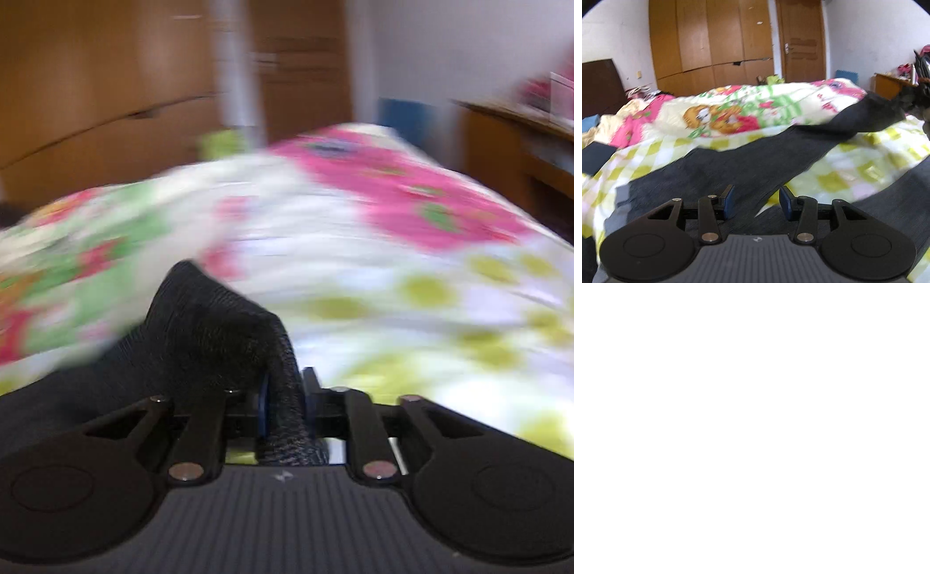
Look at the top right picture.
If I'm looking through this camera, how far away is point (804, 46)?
Point (804, 46) sits about 8.2 ft away.
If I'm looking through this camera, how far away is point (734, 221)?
Point (734, 221) sits about 0.7 ft away.
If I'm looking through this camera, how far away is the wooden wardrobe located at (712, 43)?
The wooden wardrobe located at (712, 43) sits about 5.8 ft away.
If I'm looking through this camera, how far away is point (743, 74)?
Point (743, 74) sits about 6.7 ft away.
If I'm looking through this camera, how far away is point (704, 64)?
Point (704, 64) sits about 6.2 ft away.
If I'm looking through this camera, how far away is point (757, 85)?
Point (757, 85) sits about 7.0 ft away.
